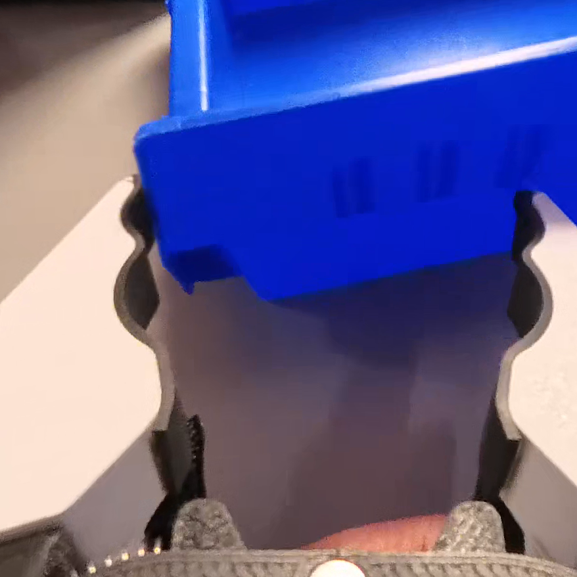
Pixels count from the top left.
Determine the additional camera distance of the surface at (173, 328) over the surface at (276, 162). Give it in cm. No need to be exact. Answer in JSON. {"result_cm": 8}
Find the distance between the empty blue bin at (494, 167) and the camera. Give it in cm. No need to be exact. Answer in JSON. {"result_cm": 13}
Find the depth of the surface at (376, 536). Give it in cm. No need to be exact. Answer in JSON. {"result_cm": 16}
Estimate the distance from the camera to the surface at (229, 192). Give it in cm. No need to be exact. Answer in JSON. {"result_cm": 13}
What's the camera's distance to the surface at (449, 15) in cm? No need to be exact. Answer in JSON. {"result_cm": 24}
